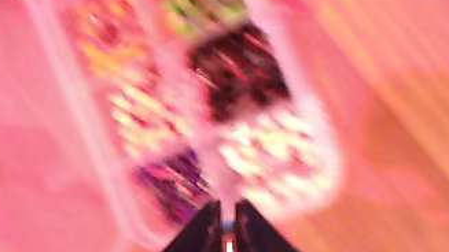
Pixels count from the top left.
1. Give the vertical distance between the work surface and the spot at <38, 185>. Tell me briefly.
It's 0.0 centimeters up.
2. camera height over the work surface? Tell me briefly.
The camera is at 16.2 centimeters.
